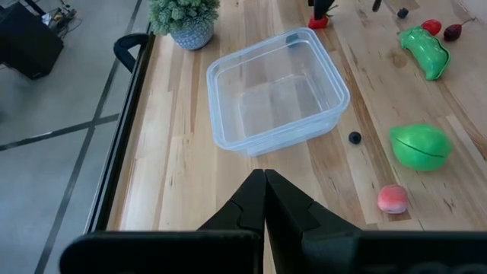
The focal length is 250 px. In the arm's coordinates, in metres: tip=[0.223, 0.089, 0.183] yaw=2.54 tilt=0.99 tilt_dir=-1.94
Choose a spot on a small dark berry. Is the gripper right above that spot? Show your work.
Small dark berry: pixel (354, 137)
Going straight down, the gripper lands at: (317, 254)
Gap right in the image ≈ 0.066 m
Gap up in the image ≈ 0.129 m
Image right, in the arm's axes = (cos(yaw), sin(yaw)) = (cos(2.54), sin(2.54)) = (-0.824, 0.566)
Image up, in the arm's axes = (-sin(yaw), cos(yaw)) = (-0.566, -0.824)
Move = gap right · image right + gap up · image up = 0.066 · (-0.824, 0.566) + 0.129 · (-0.566, -0.824) = (-0.127, -0.069) m
Target = tip + move = (0.223, 0.089) + (-0.127, -0.069) = (0.096, 0.020) m
Distance to move = √((-0.127)² + (-0.069)²) = 0.145 m
Lined up (within 0.02 m)? 0.145 ≥ 0.02, so no
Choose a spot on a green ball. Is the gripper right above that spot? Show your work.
Green ball: pixel (421, 144)
Going straight down, the gripper lands at: (317, 254)
Gap right in the image ≈ 0.119 m
Gap up in the image ≈ 0.086 m
Image right, in the arm's axes = (cos(yaw), sin(yaw)) = (cos(2.54), sin(2.54)) = (-0.824, 0.566)
Image up, in the arm's axes = (-sin(yaw), cos(yaw)) = (-0.566, -0.824)
Move = gap right · image right + gap up · image up = 0.119 · (-0.824, 0.566) + 0.086 · (-0.566, -0.824) = (-0.147, -0.004) m
Target = tip + move = (0.223, 0.089) + (-0.147, -0.004) = (0.076, 0.085) m
Distance to move = √((-0.147)² + (-0.004)²) = 0.147 m
Lined up (within 0.02 m)? 0.147 ≥ 0.02, so no
